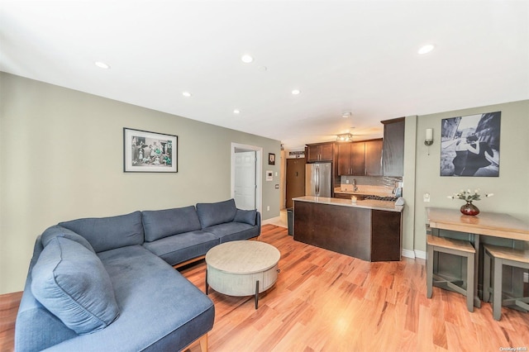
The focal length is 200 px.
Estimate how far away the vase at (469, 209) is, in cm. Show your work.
Opposite edges: (460, 210), (479, 210)
True size: about 23.8 cm
Apparent size = 479 - 460 = 19 px
Distance = focal length * true size / apparent size = 200 * 23.8 / 19 = 250.5 cm
